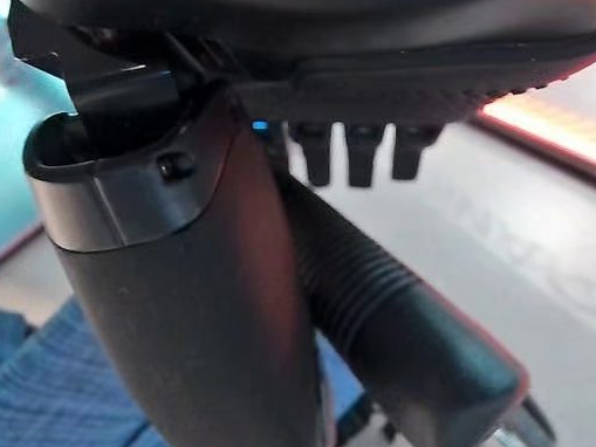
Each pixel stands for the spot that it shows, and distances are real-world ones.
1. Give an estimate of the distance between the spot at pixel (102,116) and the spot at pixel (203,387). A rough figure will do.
Approximately 2 inches.
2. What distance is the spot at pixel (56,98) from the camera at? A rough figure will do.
Roughly 46 inches from the viewpoint.
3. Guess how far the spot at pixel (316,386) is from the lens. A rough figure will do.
Looks like 3 inches.
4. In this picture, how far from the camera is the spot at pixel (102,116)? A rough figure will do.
It's about 2 inches away.
